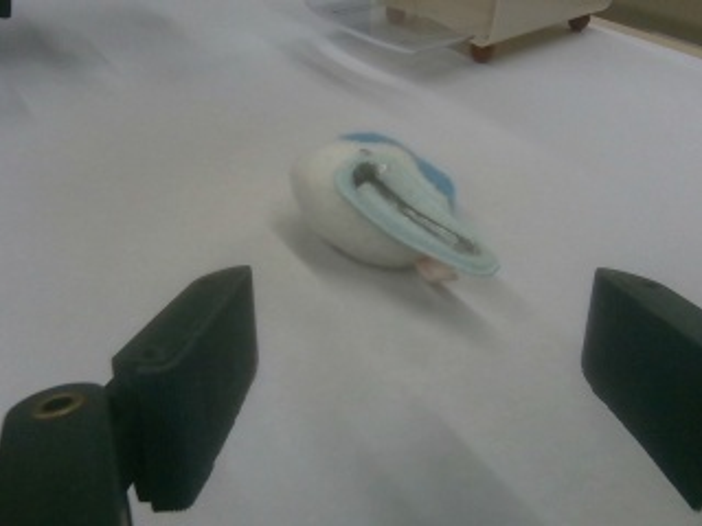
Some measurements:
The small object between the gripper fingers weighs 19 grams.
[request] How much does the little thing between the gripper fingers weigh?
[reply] 19 grams
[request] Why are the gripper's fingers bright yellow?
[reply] They aren't yellow; they're dark, nearly black.
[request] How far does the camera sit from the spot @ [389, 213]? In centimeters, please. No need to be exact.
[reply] 17
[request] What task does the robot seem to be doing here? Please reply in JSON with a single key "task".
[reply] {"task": "reaching with an open gripper to pick up a small object from a white surface"}
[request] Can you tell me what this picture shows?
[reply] A small white, blue and pale-aqua object with a metal clip or pin on it lies on a white surface between two dark gripper fingers, with part of a beige container on small round feet or wheels in the background.
